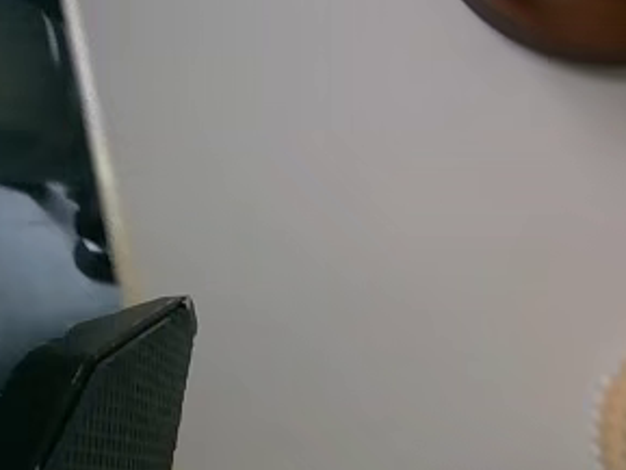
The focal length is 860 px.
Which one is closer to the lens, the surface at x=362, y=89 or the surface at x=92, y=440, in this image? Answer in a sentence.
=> For the surface at x=362, y=89 versus the surface at x=92, y=440, closer to the camera is the surface at x=92, y=440.
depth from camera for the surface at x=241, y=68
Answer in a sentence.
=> From the viewpoint of this photo, the surface at x=241, y=68 is 0.235 m away.
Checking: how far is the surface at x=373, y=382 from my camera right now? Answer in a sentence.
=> The depth of the surface at x=373, y=382 is 0.220 m.
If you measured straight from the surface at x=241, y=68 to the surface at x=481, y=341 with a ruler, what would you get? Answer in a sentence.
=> The real-world distance between the surface at x=241, y=68 and the surface at x=481, y=341 is approximately 0.097 m.
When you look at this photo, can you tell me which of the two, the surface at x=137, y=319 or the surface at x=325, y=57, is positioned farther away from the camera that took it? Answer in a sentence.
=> Depth comparison of the surface at x=137, y=319 and the surface at x=325, y=57: the farther is the surface at x=325, y=57.
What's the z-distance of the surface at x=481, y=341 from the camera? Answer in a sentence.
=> The surface at x=481, y=341 lies at roughly 0.220 m from the camera.
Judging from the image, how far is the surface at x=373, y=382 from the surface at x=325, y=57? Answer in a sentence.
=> The estimated distance from the surface at x=325, y=57 to the surface at x=373, y=382 is 0.088 m.
